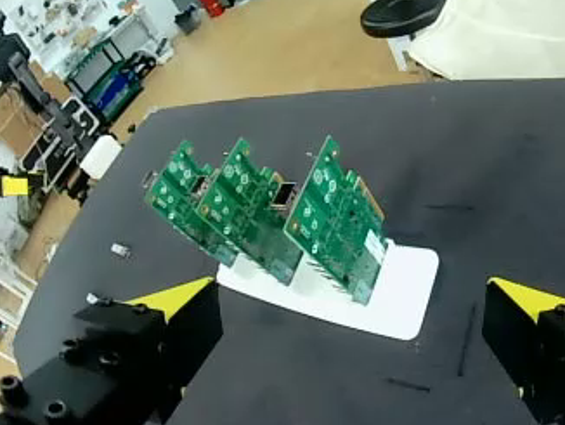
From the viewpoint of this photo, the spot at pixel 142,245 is 53.5 centimetres away.
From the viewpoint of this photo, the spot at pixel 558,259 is 21.6 centimetres away.
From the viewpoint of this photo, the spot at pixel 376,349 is 26.7 centimetres away.
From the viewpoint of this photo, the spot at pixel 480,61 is 90.4 centimetres away.
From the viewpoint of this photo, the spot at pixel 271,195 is 28.1 centimetres away.
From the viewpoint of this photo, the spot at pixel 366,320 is 28.4 centimetres away.
